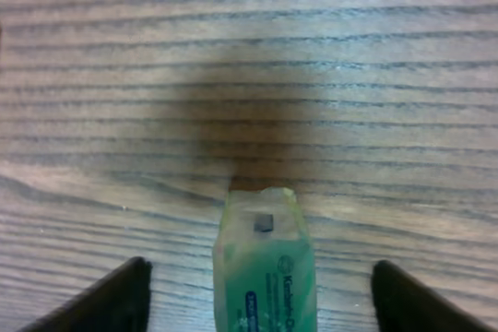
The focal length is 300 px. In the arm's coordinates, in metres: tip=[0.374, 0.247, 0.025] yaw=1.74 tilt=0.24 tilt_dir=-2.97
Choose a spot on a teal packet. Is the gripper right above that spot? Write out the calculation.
Teal packet: pixel (263, 250)
Going straight down, the gripper lands at: (268, 274)
Gap right in the image ≈ -0.001 m
Gap up in the image ≈ 0.019 m
Image right, in the arm's axes = (cos(yaw), sin(yaw)) = (cos(1.74), sin(1.74)) = (-0.168, 0.986)
Image up, in the arm's axes = (-sin(yaw), cos(yaw)) = (-0.986, -0.168)
Move = gap right × image right + gap up × image up = -0.001 × (-0.168, 0.986) + 0.019 × (-0.986, -0.168) = (-0.019, -0.004) m
Target = tip + move = (0.374, 0.247) + (-0.019, -0.004) = (0.355, 0.243) m
Distance to move = √((-0.019)² + (-0.004)²) = 0.019 m
Lined up (within 0.02 m)? 0.019 < 0.02, so yes
